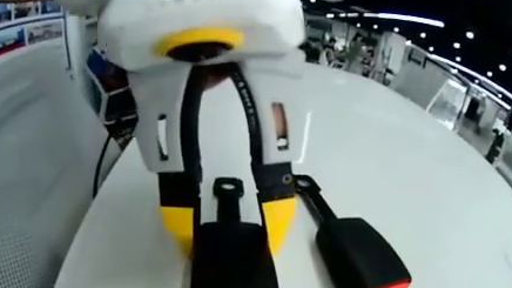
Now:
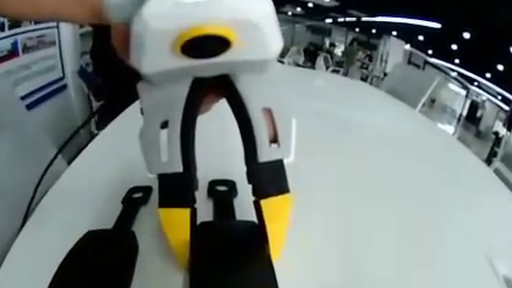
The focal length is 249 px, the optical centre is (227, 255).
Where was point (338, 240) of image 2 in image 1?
[411, 237]
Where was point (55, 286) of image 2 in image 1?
[201, 285]
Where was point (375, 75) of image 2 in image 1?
[377, 71]
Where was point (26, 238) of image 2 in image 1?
[93, 228]
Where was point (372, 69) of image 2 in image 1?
[374, 65]
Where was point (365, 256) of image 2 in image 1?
[431, 252]
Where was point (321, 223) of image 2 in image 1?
[396, 223]
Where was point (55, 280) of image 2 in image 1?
[197, 278]
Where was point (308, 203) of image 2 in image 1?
[381, 204]
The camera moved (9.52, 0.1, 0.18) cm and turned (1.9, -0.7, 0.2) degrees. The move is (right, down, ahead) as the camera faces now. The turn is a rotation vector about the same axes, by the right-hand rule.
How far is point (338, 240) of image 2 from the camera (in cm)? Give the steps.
Same point in image 1: (411, 237)
Lens distortion: too large to triangulate
Depth by eye ≈ 20.2 cm
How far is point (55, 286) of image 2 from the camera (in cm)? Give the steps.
Same point in image 1: (201, 285)
Lens distortion: too large to triangulate
Depth by eye ≈ 12.7 cm
